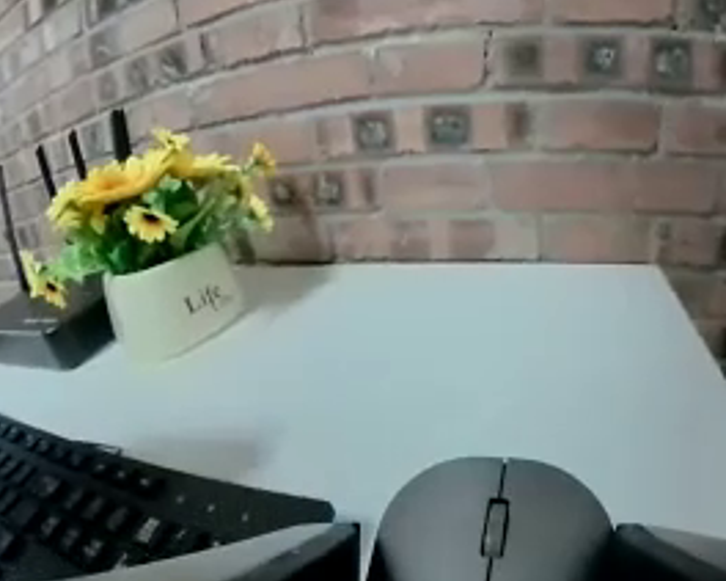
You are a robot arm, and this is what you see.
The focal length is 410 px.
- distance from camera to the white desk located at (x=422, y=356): 295 millimeters
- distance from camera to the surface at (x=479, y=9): 341 millimeters
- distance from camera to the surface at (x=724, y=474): 139 millimeters
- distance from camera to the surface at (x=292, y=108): 457 millimeters
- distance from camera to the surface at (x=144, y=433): 275 millimeters
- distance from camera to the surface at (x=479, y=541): 78 millimeters
